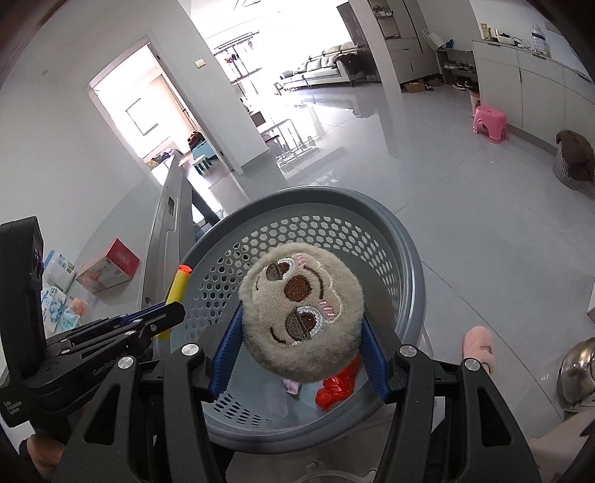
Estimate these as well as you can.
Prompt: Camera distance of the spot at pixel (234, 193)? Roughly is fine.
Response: About 2.09 m.

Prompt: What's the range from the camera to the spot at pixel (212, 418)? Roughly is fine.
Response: About 0.13 m.

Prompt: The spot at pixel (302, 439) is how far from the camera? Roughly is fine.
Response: About 0.10 m.

